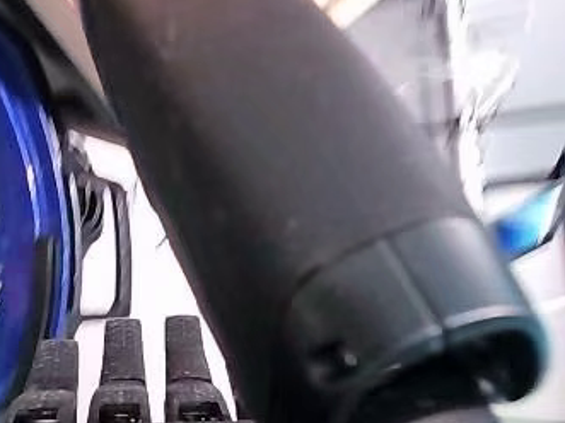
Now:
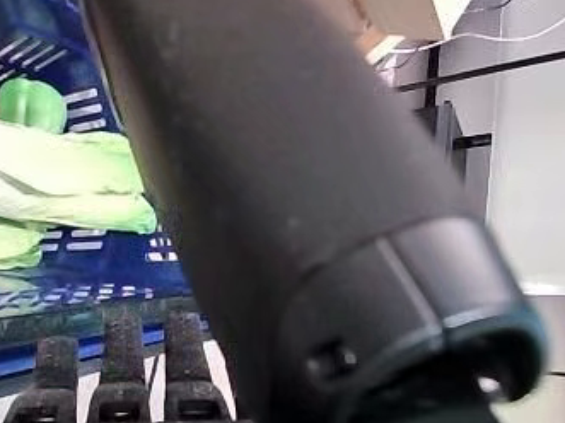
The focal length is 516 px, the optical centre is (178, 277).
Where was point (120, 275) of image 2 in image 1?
out of view
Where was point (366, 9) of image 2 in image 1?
hidden
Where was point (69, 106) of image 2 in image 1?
out of view
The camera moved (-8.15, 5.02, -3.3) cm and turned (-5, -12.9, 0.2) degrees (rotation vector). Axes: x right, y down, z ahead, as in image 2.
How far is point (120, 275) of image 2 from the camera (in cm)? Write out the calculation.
In image 1: out of view, so can't triangulate
Depth by eye ≈ 52.0 cm
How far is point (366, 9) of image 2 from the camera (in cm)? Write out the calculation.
In image 1: hidden, so can't triangulate
Depth by eye ≈ 34.9 cm
